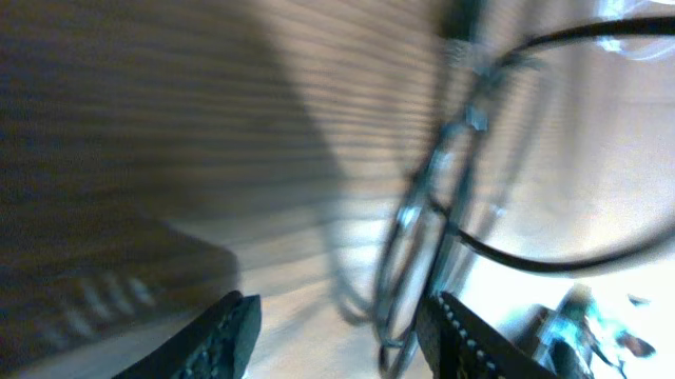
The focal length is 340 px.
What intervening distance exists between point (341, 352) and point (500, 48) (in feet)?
0.647

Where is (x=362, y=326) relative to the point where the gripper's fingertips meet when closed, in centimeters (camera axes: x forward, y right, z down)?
(6.3, 1.1, 3.0)

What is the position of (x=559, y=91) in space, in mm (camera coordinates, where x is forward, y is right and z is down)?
(347, 225, -101)

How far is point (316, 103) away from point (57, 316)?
0.084 m

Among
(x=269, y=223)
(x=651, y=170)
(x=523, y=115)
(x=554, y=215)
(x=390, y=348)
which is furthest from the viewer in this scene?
(x=651, y=170)

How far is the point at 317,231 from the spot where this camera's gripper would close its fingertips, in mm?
34

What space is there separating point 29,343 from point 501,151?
0.263 m

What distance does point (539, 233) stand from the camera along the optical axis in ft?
1.377

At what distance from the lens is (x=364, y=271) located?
5.90 inches

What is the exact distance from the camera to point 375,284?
0.522 feet

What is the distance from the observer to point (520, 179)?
305 millimetres

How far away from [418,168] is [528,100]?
0.171 metres

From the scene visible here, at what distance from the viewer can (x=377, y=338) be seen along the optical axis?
0.171 m

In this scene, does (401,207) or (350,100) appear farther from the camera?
(401,207)

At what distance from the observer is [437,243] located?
20.0 cm

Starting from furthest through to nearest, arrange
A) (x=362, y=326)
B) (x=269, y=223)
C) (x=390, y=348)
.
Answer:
(x=390, y=348) → (x=362, y=326) → (x=269, y=223)

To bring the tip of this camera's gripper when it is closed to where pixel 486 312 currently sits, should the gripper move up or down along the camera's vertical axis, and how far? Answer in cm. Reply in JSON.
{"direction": "down", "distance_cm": 7.8}

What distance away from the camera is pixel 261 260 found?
0.347 feet

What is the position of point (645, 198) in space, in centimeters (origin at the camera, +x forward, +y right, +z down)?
(74.0, 66.9, 1.8)

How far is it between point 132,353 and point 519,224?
0.340 m

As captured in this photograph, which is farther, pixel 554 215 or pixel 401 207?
pixel 554 215

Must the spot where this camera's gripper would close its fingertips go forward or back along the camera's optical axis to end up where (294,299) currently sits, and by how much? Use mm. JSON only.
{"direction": "forward", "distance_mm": 25}

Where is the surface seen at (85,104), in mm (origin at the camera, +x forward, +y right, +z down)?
(66, -49, -17)

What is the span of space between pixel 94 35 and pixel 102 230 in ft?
0.128

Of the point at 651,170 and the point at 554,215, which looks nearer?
the point at 554,215

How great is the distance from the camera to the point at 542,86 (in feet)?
0.978

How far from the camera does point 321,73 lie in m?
0.108
